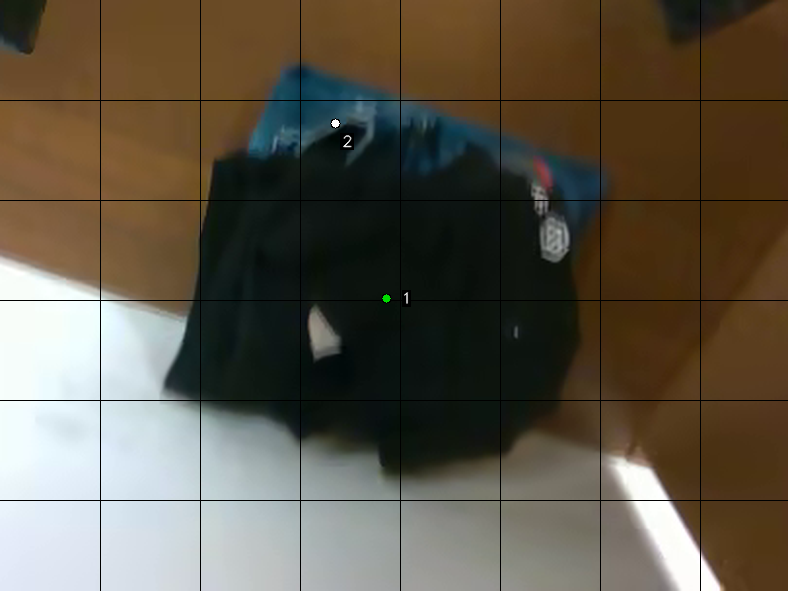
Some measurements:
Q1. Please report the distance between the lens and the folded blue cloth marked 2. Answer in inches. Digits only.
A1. 18.2

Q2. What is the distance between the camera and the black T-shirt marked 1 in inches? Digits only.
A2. 16.1

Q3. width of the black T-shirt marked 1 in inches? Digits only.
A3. 11.0

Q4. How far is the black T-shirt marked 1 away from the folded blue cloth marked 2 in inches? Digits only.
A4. 5.4

